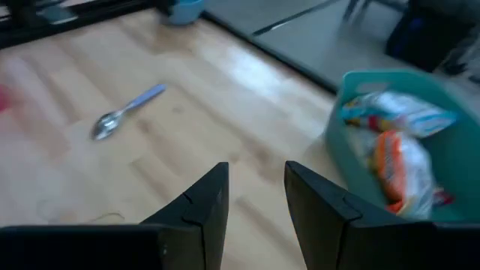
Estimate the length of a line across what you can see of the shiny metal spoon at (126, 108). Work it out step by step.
True size ≈ 15.0 cm
Opposite edges: (91, 137), (154, 86)
Size in pixels = √((154 - 91)² + (137 - 86)²) = 81 px
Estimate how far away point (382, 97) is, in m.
0.38
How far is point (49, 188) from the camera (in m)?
0.34
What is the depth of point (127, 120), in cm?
42.7
